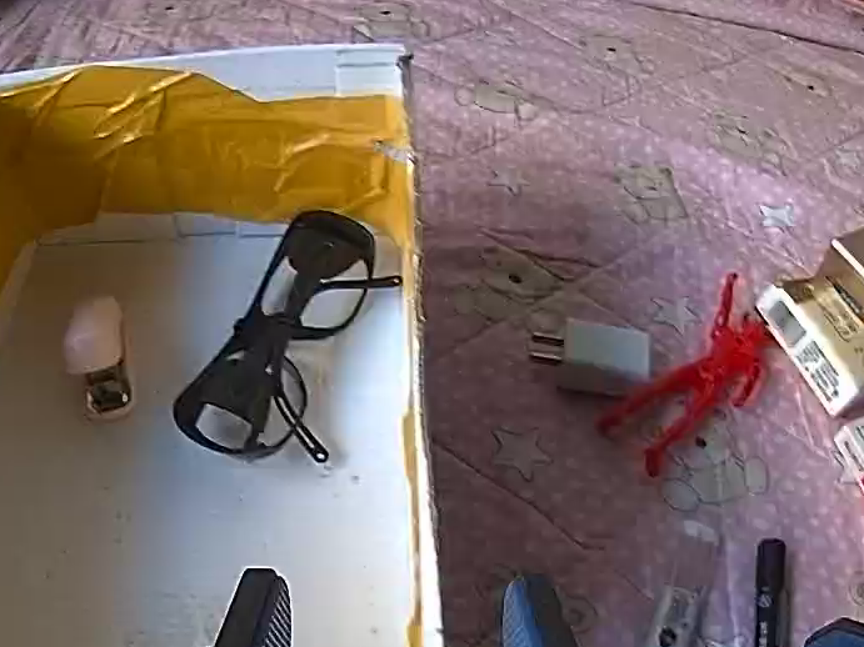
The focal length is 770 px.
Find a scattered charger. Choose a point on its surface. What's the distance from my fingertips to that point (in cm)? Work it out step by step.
Where the fingertips would meet: at (392, 593), depth ≈ 13.1 cm
Scattered charger: at (605, 361), depth ≈ 35.1 cm
Ahead = object depth - fingertip depth = 35.1 - 13.1 = 22.0 cm
Right of the fingertips ≈ 10.0 cm
Down from the fingertips ≈ -5.0 cm
Total distance = √(ahead² + right² + down²) = √(22.0² + 10.0² + (-5.0)²) = 24.7 cm
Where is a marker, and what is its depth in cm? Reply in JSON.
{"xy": [772, 552], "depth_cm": 30.4}
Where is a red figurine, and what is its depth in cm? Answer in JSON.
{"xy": [730, 366], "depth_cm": 36.1}
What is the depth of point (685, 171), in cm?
46.0
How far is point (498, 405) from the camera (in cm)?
35.9
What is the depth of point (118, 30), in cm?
54.2
